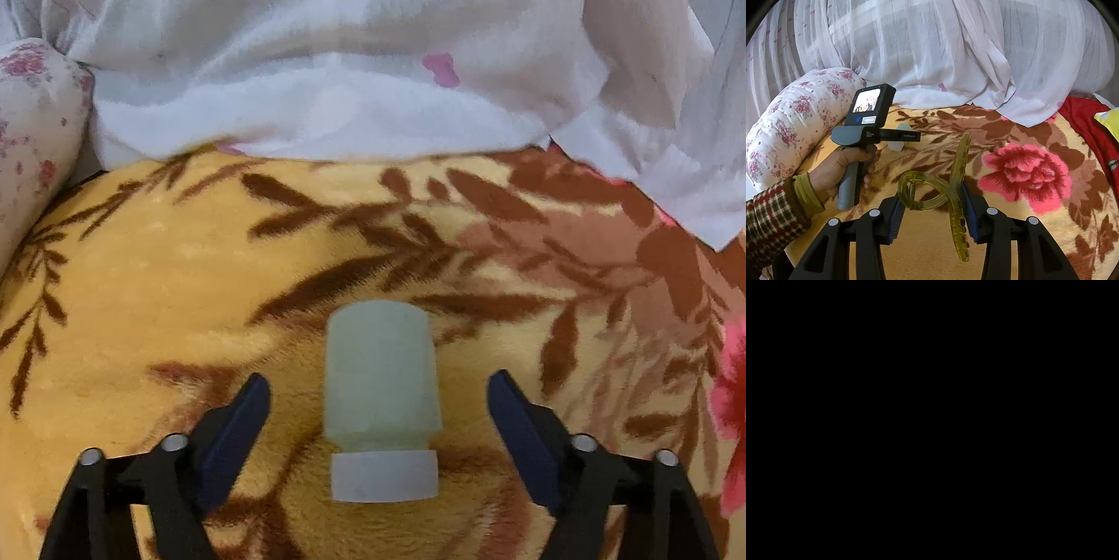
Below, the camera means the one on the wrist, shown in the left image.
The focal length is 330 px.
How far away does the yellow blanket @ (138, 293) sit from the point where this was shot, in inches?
Depth: 6.5 in.
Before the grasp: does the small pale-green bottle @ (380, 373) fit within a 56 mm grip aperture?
yes
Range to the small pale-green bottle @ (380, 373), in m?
It's about 0.103 m away.
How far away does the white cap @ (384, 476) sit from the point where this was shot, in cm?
8.8 cm, roughly.
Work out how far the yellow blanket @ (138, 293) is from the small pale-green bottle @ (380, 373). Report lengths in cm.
Around 16.6 cm.
